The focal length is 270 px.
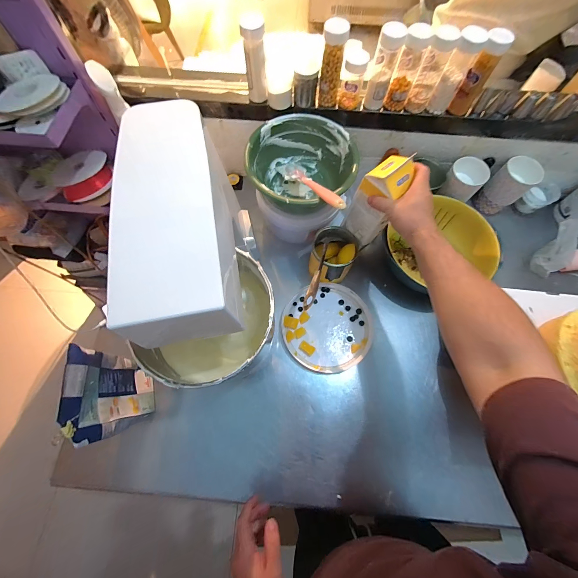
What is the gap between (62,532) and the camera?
100.0 centimetres

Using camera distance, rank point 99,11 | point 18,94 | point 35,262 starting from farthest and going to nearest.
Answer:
point 35,262 > point 99,11 > point 18,94

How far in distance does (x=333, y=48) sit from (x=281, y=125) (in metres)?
0.160

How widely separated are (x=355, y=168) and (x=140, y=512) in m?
1.481

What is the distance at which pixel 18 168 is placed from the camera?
655 mm

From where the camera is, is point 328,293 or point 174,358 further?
point 328,293

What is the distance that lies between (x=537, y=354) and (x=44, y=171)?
1067 mm

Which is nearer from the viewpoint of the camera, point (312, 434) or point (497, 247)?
point (312, 434)

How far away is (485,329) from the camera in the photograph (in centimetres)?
32.0

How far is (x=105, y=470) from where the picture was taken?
503 millimetres

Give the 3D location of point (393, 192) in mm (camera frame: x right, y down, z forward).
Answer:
(174, -160, 447)

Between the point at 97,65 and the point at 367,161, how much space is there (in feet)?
1.959

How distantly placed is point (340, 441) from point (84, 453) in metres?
0.486

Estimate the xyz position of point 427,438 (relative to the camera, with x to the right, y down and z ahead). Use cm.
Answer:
(28.5, 30.8, 55.2)

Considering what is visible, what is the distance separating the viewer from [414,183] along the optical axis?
17.42 inches

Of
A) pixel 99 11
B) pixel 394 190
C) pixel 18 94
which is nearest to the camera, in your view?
pixel 394 190

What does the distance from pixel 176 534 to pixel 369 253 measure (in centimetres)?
134.3

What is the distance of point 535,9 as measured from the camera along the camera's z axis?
2.613ft

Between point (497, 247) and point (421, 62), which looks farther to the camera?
point (497, 247)

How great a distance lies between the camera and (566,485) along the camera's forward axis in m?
0.195

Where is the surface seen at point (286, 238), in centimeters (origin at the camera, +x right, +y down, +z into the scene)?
(-0.6, -13.1, 69.9)

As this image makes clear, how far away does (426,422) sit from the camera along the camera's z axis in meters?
0.560

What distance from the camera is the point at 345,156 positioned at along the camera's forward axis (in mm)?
586
